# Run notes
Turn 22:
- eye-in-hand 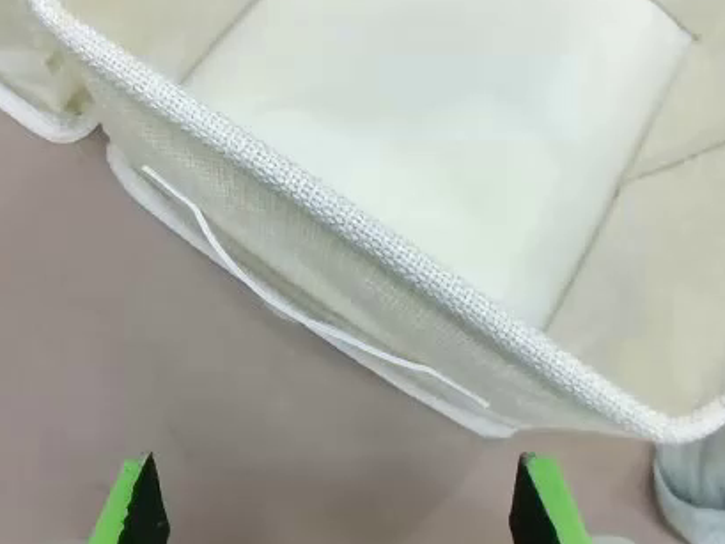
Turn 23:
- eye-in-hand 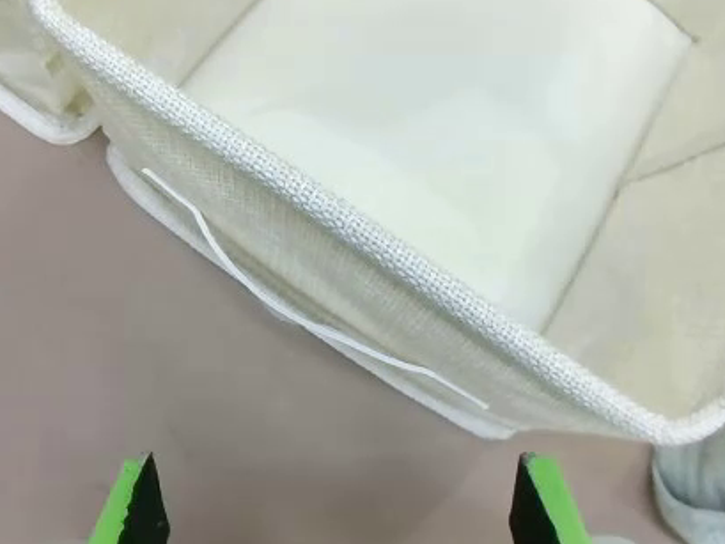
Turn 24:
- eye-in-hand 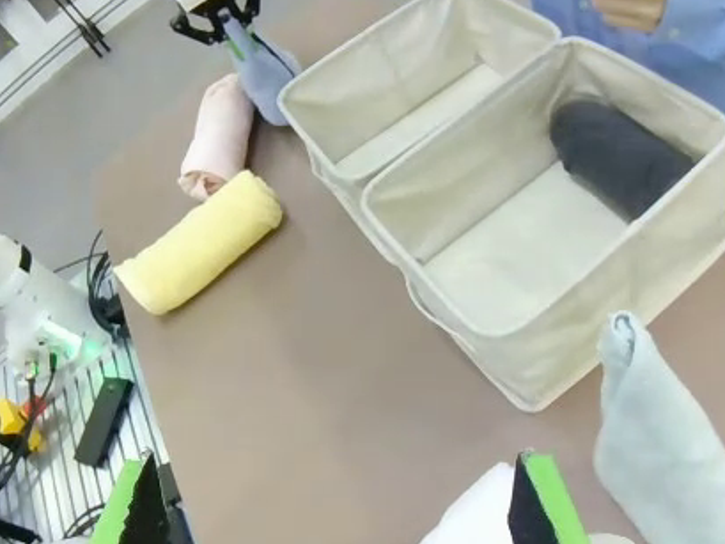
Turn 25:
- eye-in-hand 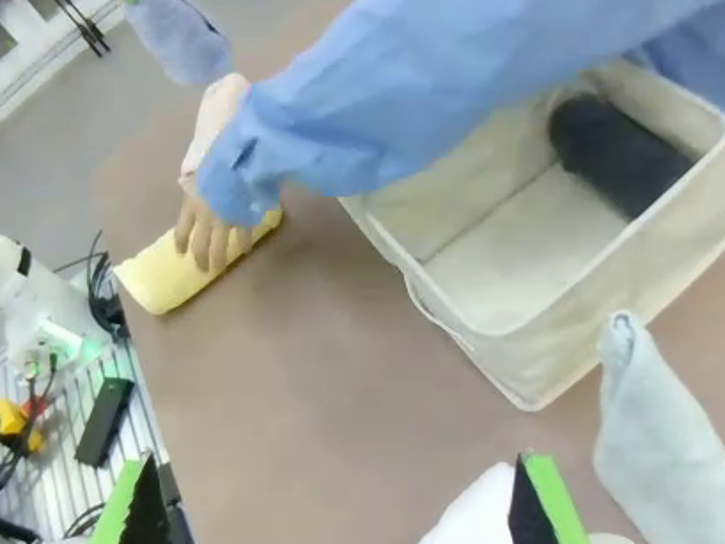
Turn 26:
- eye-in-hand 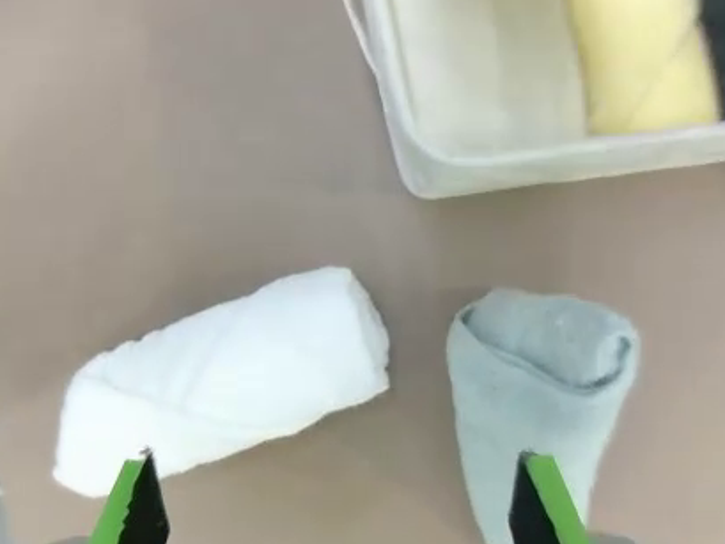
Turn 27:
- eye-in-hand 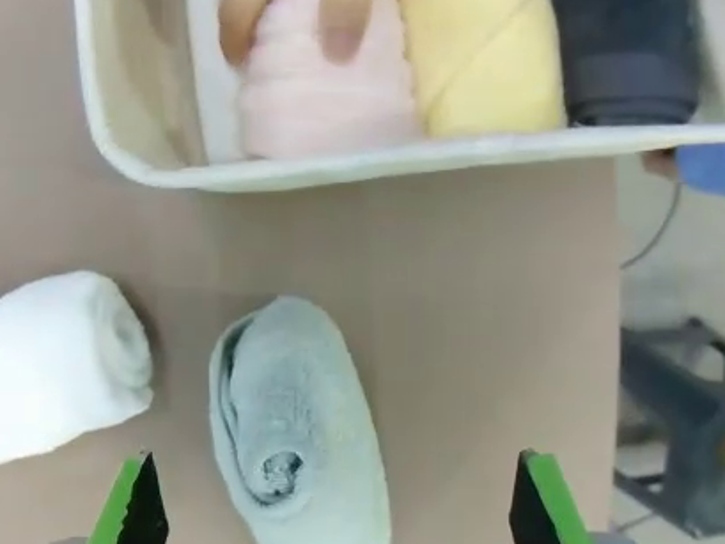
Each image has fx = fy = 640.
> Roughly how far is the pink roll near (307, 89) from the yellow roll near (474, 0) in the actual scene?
Close to 88 millimetres.
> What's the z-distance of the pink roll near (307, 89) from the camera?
The pink roll near (307, 89) sits about 276 millimetres away.
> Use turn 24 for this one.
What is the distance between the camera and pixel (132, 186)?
I'd estimate 1031 millimetres.
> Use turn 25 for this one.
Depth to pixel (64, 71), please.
4088 millimetres, roughly.
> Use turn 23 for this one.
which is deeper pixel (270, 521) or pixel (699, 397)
Pixel (270, 521) is more distant.
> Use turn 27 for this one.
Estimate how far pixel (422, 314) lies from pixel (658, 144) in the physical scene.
approx 178 millimetres
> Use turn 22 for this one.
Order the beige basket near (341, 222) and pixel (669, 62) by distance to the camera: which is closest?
Going with the beige basket near (341, 222).
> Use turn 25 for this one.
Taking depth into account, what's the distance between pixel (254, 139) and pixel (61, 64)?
4474 millimetres or so.
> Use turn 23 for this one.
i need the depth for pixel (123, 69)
Pixel (123, 69) sits about 132 millimetres away.
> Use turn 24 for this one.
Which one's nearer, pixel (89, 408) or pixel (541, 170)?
It looks like pixel (541, 170) is nearer.
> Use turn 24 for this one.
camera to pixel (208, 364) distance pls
739 millimetres.
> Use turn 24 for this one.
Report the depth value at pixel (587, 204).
It's roughly 647 millimetres from the lens.
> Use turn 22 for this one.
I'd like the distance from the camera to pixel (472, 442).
That's 268 millimetres.
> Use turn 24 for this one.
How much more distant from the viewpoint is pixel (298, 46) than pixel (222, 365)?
330 millimetres more distance.
